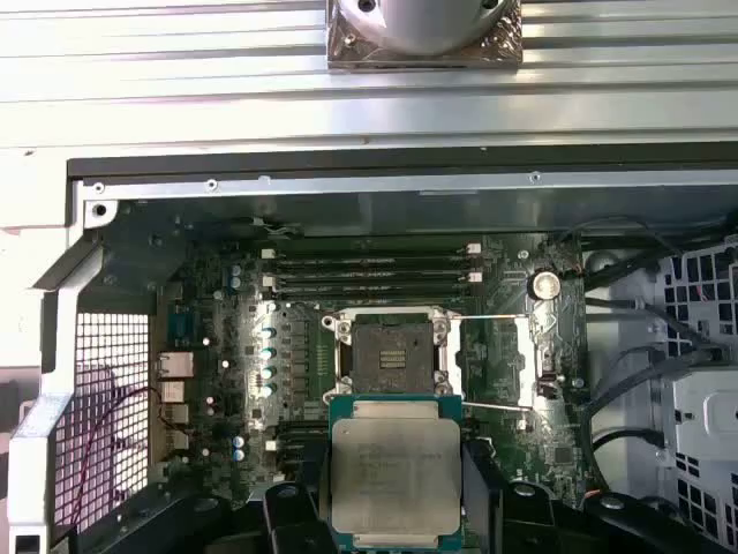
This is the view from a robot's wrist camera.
Question: the depth at the circuit board @ (218, 382)?
Answer: 13.3 inches

Question: Where along the depth axis is the cpu cover @ (495, 358), counting from the camera?
Answer: 13.2 inches

Question: ok so the spot at pixel (571, 42) and the spot at pixel (270, 466), which one is further away from the camera in this shot
Answer: The spot at pixel (571, 42)

